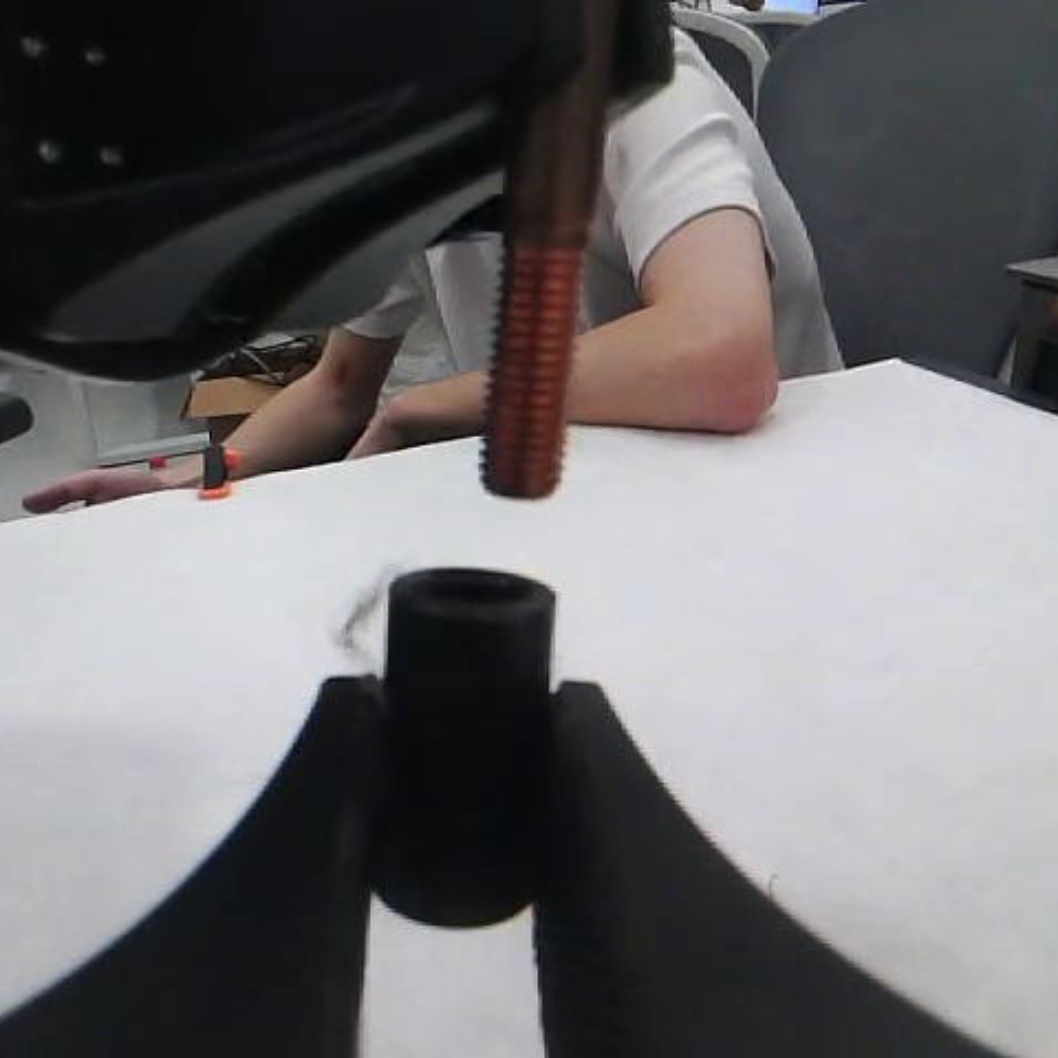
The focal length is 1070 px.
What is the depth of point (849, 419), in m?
0.61
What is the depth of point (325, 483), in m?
0.59
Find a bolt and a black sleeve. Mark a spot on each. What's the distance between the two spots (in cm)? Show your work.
Bolt: at (532, 351), depth ≈ 9.9 cm
Black sleeve: at (466, 664), depth ≈ 9.9 cm
Offset in the image plane ≈ 3.0 cm
Depth offset = 9.9 - 9.9 = 0.0 cm
Distance = √(offset in the image plane² + depth offset²) = √(3.0² + 0.0²) = 3.0 cm
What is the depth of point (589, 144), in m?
0.09
